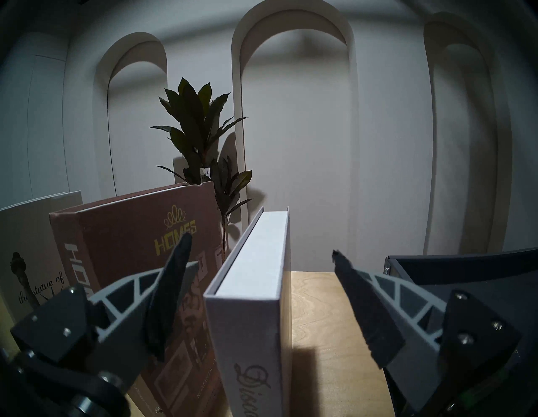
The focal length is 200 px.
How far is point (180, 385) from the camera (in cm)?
16.5
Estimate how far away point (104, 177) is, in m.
1.668
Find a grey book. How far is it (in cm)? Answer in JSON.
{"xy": [256, 294], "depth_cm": 7.7}
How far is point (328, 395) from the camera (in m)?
0.226
